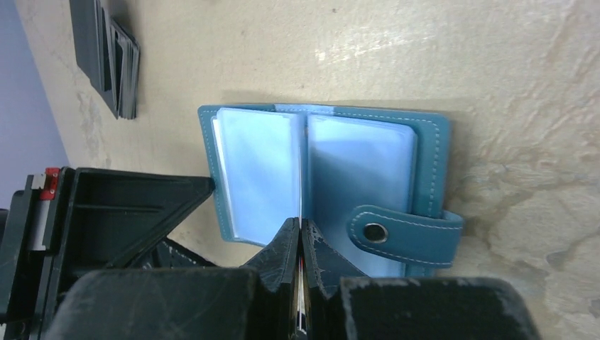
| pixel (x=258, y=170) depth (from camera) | 0.188 metres. |
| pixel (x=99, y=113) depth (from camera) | 0.400 metres. |
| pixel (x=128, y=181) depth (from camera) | 0.206 metres. |
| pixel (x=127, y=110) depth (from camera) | 0.318 metres. |
